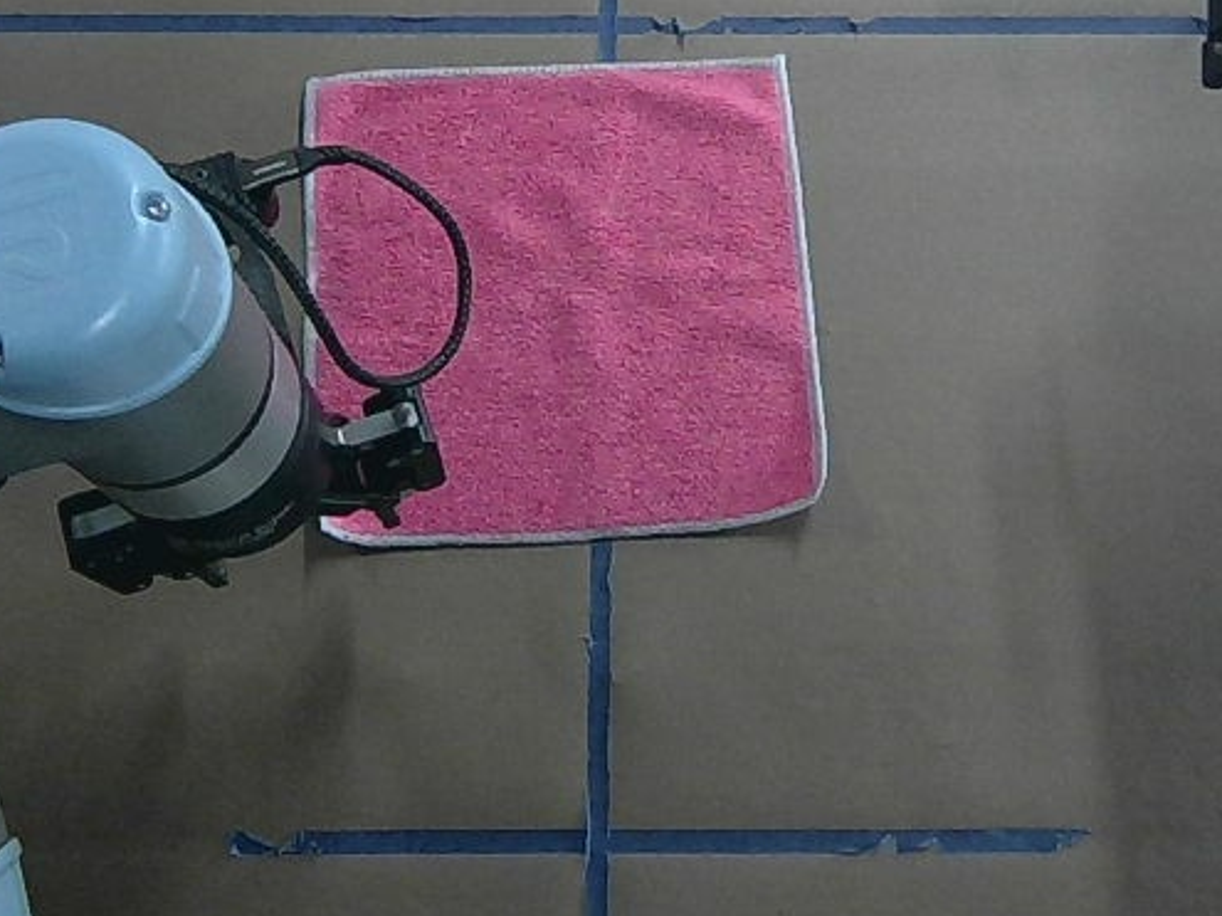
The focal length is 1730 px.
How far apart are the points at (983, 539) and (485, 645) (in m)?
0.236
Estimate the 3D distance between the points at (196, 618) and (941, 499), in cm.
34.9
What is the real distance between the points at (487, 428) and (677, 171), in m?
0.161
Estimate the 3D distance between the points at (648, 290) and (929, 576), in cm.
19.0
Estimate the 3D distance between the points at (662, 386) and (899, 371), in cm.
11.5
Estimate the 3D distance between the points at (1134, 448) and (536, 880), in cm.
34.0
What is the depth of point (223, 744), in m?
0.768
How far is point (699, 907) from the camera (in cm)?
74.2
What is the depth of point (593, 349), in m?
0.829
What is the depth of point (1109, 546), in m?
0.801
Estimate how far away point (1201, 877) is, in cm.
75.5
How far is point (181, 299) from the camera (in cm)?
44.9
